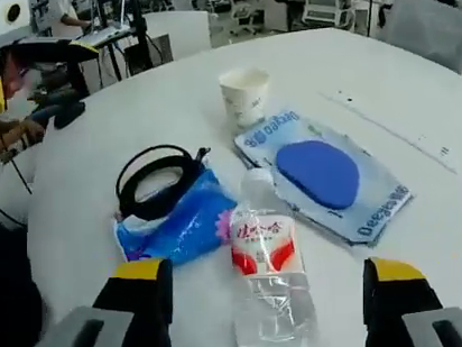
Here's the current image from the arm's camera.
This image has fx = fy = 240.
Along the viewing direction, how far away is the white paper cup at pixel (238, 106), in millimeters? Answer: 313 mm
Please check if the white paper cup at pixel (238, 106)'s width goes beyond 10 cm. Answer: nope
